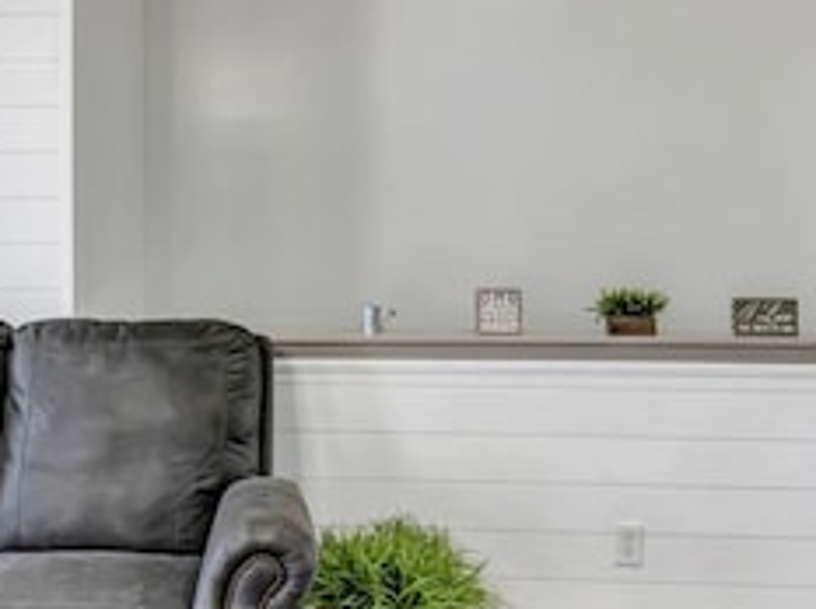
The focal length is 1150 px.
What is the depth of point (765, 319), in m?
3.46
